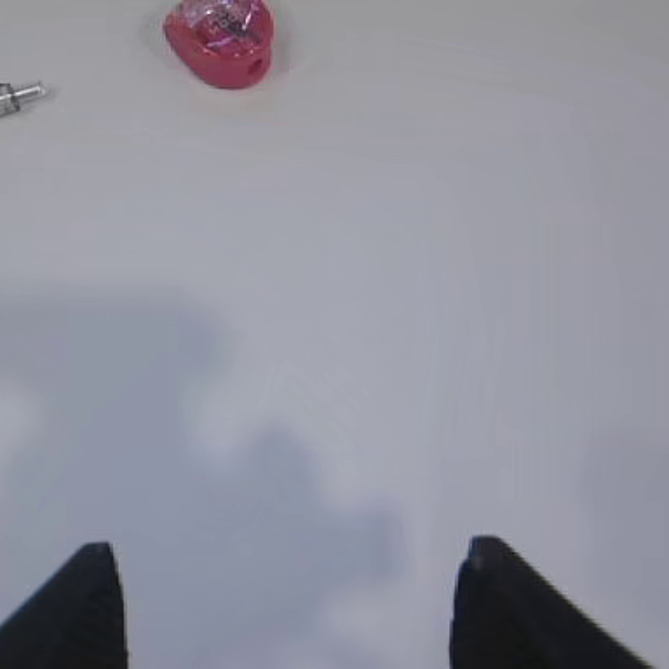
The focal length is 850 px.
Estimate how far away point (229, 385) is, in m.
0.311
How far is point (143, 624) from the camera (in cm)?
28.7
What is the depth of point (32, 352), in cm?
31.0
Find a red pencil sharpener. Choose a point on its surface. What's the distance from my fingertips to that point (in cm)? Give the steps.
Where the fingertips would meet: pixel (284, 564), depth ≈ 12.1 cm
Red pencil sharpener: pixel (222, 35), depth ≈ 33.4 cm
Ahead = object depth - fingertip depth = 33.4 - 12.1 = 21.3 cm
Right of the fingertips ≈ -2.6 cm
Down from the fingertips ≈ -16.2 cm
Total distance = sqrt(ahead^2 + right^2 + down^2) = sqrt(21.3^2 + (-2.6)^2 + (-16.2)^2) = 26.9 cm
